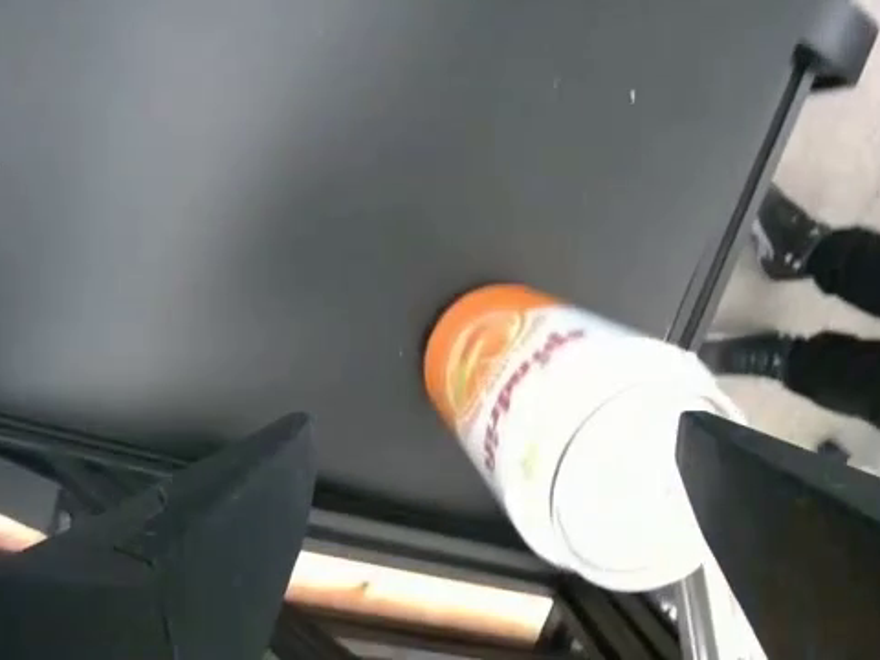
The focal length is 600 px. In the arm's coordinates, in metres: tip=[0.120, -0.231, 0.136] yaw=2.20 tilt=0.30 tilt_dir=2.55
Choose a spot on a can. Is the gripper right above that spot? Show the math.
Can: at (560, 393)
Where the gripper would land: (371, 305)
Error right in the image ≈ 0.027 m
Error up in the image ≈ -0.002 m
Image right, in the arm's axes = (cos(yaw), sin(yaw)) = (cos(2.20), sin(2.20)) = (-0.589, 0.808)
Image up, in the arm's axes = (-sin(yaw), cos(yaw)) = (-0.808, -0.589)
Move = error right · image right + error up · image up = 0.027 · (-0.589, 0.808) + (-0.002) · (-0.808, -0.589) = (-0.014, 0.023) m
Goal = tip + move = (0.120, -0.231) + (-0.014, 0.023) = (0.106, -0.208) m
Distance to move = √((-0.014)² + 0.023²) = 0.027 m
Lined up (within 0.02 m)? 0.027 ≥ 0.02, so no
